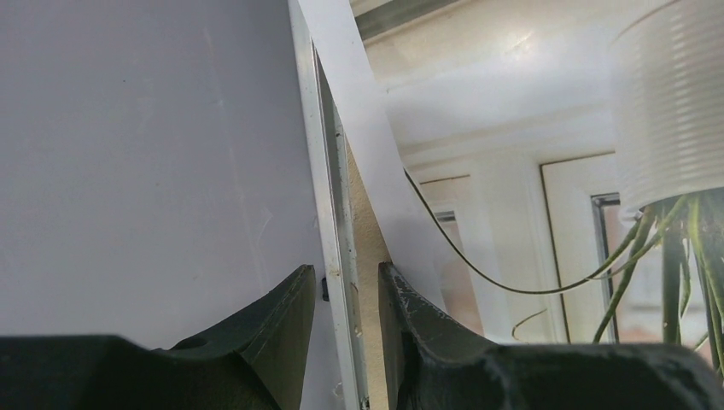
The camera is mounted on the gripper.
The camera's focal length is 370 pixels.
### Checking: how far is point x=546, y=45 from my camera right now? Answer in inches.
around 3.5 inches

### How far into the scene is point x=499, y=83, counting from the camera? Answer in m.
around 0.097 meters

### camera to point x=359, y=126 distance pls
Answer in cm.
around 11.9 centimeters

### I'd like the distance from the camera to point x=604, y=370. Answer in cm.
around 3.1 centimeters

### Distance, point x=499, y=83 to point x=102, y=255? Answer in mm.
around 131 millimeters

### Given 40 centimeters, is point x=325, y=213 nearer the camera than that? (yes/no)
yes

